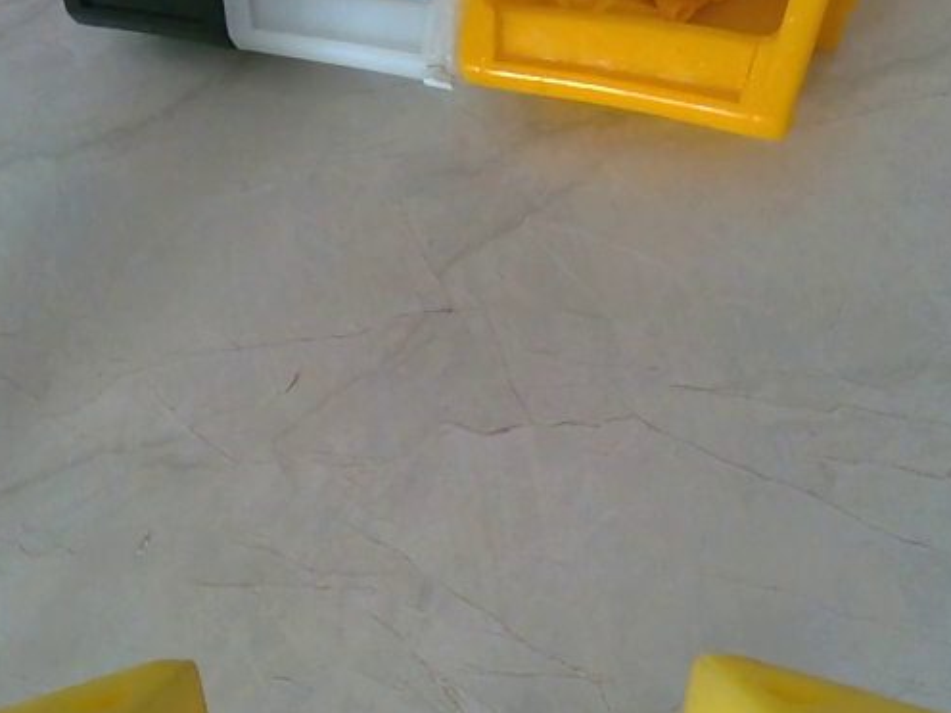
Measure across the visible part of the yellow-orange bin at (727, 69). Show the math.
Actual span ≈ 13.2 cm
Edges: (459, 44), (836, 44)
Apparent span = 836 − 459 = 377 px
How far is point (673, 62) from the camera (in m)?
0.236
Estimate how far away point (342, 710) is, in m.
0.261
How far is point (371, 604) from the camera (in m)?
0.268
